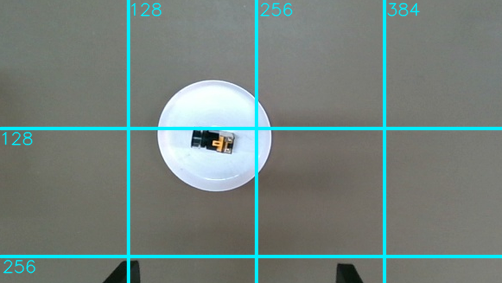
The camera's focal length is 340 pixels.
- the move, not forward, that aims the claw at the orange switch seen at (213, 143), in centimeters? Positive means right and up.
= -6.4, 2.8
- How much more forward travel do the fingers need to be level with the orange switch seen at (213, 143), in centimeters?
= 37.2
